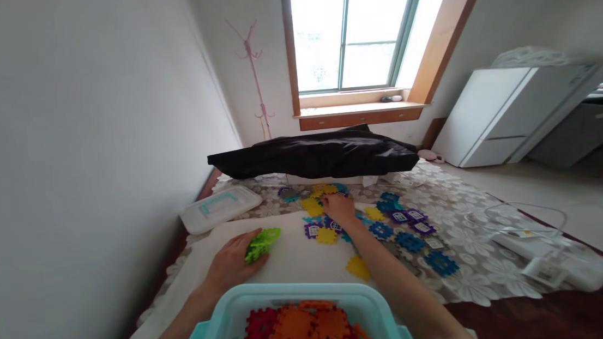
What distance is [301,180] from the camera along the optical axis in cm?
69.9

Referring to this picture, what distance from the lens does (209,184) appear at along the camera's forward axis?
2.472 ft

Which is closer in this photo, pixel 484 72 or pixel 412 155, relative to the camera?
pixel 412 155

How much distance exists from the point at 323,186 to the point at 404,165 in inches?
11.21

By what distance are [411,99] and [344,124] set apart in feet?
3.428

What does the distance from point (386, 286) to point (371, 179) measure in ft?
1.350

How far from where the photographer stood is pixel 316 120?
6.548 ft

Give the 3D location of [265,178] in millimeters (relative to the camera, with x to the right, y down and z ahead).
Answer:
(-161, 55, 763)

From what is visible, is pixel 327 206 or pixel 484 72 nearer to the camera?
pixel 327 206

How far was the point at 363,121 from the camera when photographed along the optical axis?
2.032 meters

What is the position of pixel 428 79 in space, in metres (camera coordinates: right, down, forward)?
(1.397, -1.306, 1.931)

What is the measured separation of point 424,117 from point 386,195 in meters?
2.424

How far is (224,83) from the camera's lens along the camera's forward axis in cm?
138.3

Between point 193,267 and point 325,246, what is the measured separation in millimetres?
321

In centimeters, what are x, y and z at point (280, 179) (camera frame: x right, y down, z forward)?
(-9.2, 5.7, 75.0)

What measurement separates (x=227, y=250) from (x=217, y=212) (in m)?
0.222

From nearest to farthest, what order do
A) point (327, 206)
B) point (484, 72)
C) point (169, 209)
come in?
point (327, 206) → point (169, 209) → point (484, 72)

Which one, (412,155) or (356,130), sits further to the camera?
(356,130)

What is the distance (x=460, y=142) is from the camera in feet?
6.785

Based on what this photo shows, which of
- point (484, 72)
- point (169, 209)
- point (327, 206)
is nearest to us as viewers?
point (327, 206)

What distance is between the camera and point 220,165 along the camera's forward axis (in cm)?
61.5

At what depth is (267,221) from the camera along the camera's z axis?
0.515m

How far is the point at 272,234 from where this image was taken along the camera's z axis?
0.459 m
